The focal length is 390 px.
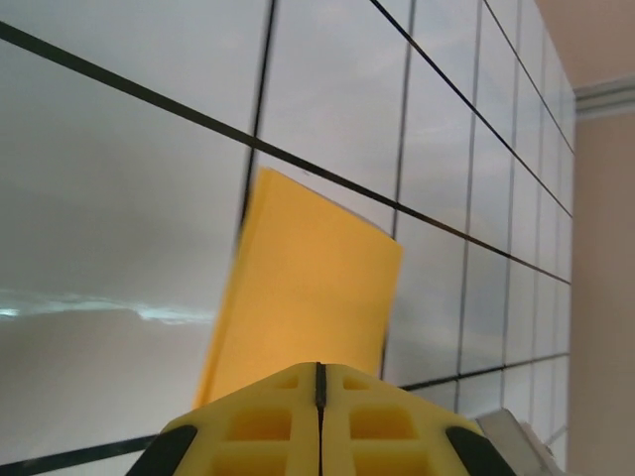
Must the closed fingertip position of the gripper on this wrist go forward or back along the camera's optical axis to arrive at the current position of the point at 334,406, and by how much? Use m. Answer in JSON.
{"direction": "back", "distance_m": 0.024}

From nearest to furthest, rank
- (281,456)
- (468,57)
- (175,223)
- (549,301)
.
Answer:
1. (281,456)
2. (175,223)
3. (468,57)
4. (549,301)

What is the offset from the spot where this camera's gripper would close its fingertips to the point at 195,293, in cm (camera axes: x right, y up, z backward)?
(-4.0, 1.7, -3.2)

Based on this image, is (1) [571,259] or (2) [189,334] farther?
(1) [571,259]

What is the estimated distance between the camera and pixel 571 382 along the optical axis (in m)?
0.58

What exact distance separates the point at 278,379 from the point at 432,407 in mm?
31

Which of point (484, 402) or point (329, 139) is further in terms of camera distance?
point (484, 402)

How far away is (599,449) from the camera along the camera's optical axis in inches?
21.74

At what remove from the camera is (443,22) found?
26.2 cm

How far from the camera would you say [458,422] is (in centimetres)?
6.4

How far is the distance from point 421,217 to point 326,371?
6.66 inches

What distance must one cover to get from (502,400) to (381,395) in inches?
12.99

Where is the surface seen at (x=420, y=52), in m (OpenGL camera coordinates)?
(0.064, 0.115, -0.238)

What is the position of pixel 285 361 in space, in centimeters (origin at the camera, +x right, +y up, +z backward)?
(-1.2, -4.7, -15.3)

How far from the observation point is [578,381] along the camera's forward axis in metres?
0.58

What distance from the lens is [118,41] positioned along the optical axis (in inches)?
4.27

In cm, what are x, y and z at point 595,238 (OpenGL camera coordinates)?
(43.6, 0.3, -60.4)

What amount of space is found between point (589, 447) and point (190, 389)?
0.66m

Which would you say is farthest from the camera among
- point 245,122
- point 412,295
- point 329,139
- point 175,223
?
point 412,295

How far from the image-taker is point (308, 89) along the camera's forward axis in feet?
0.54

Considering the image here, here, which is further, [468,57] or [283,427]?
[468,57]

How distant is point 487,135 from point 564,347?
1.243 ft

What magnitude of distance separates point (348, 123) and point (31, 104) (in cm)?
12.6

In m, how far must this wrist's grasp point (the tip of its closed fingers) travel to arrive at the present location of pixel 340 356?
0.09

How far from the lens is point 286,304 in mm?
154

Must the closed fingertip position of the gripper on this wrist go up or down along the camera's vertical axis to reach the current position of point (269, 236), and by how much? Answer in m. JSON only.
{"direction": "up", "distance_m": 0.036}

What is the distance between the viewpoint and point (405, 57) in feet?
0.74
